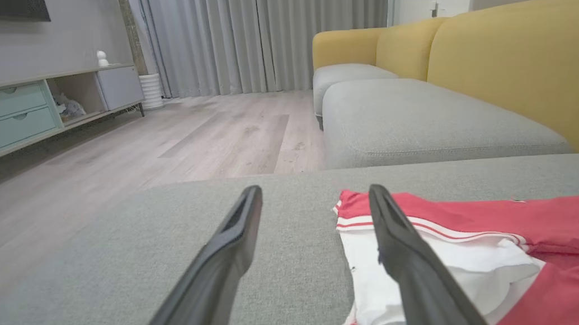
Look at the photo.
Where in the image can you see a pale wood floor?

179,137

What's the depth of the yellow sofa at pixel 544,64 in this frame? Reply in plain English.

It's roughly 0.69 m from the lens.

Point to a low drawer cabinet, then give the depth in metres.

18,115, 1.62 m

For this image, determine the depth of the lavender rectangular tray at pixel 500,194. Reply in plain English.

This image doesn't seem to have a lavender rectangular tray in it.

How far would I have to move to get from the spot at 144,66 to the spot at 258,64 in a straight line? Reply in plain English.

Straight line: 1.29 m.

